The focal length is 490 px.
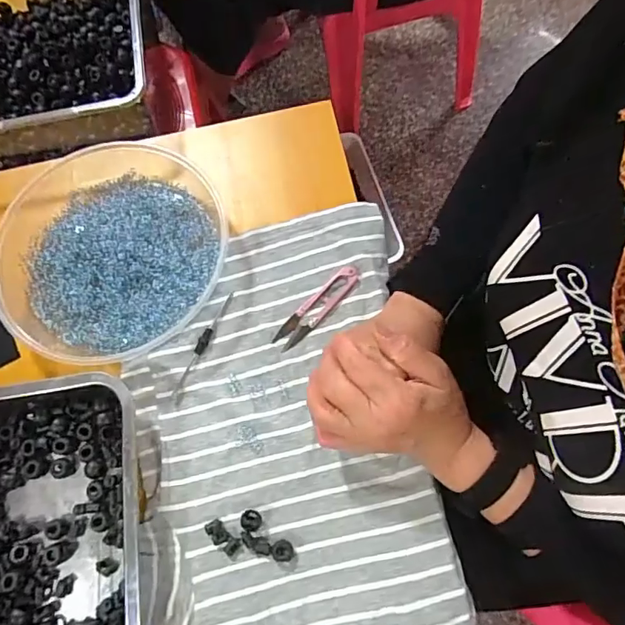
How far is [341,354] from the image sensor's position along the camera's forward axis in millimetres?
383

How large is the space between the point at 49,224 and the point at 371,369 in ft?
1.259

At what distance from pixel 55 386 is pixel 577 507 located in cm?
41.3

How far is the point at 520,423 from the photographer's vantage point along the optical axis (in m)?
0.422

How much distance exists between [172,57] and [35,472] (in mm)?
571

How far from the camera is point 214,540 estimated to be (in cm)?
41.4

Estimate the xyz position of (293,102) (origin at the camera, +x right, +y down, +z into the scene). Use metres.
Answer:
(-0.048, -0.538, 1.260)

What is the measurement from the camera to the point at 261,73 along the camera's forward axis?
125.1 cm

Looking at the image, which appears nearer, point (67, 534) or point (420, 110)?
point (67, 534)

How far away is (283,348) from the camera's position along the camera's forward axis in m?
0.466

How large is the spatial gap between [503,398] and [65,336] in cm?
41.1

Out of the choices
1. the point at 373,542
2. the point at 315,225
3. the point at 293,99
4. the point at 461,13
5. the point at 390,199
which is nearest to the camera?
the point at 373,542

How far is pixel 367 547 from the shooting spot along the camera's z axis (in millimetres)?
411

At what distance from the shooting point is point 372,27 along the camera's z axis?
88.9 centimetres

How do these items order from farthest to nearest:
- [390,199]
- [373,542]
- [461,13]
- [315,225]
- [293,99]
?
[293,99] > [390,199] > [461,13] > [315,225] > [373,542]

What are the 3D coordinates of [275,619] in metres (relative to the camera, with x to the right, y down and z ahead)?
(-0.030, 0.248, 0.398)

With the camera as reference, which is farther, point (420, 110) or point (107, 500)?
point (420, 110)

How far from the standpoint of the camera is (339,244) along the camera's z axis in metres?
0.495

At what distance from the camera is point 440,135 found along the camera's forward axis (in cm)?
116.1

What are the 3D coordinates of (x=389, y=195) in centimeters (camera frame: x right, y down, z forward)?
(17.6, -27.0, 113.2)

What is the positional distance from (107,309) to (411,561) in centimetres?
35.5

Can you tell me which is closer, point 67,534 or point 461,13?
point 67,534

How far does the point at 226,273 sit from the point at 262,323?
2.59 inches
